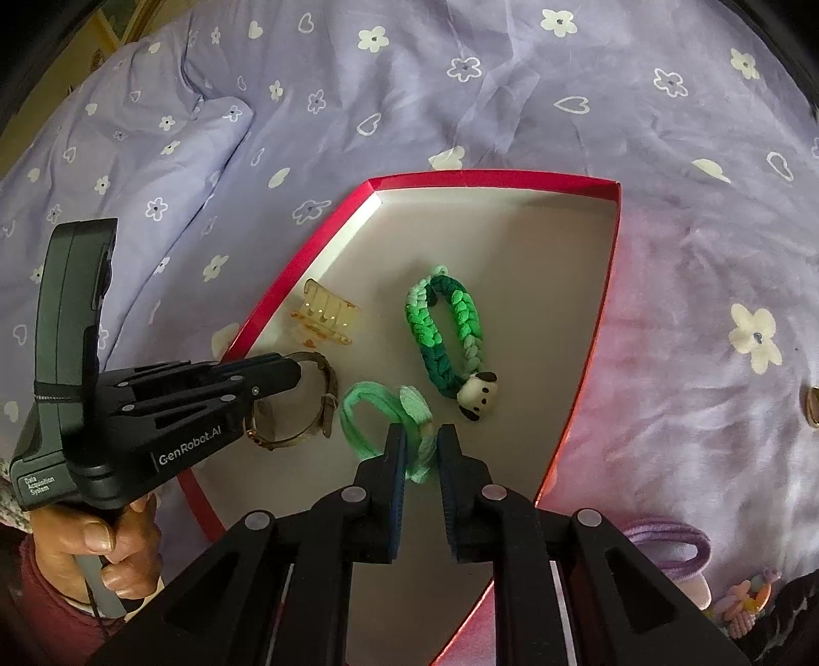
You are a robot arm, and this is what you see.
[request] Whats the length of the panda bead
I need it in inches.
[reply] about 0.8 inches
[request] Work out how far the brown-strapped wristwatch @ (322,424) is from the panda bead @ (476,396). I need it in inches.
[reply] about 3.3 inches
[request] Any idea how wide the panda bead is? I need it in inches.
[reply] about 0.6 inches
